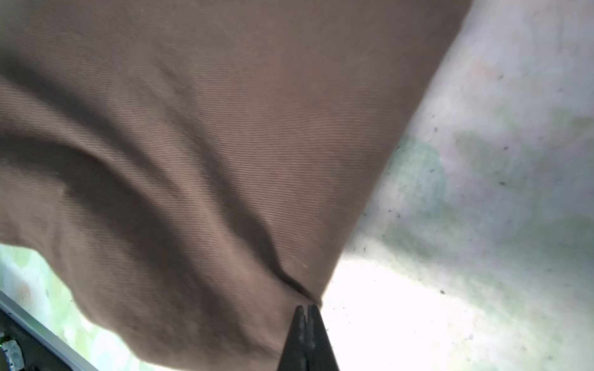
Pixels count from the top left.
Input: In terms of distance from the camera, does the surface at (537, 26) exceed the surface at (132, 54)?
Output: No
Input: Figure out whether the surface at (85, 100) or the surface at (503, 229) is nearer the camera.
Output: Pretty sure it's the surface at (503, 229).
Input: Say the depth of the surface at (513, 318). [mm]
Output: Looks like 118mm.
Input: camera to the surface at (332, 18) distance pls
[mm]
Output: Looks like 129mm.
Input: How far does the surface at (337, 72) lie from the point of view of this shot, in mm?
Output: 131mm.
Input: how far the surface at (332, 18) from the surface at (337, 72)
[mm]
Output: About 29mm.
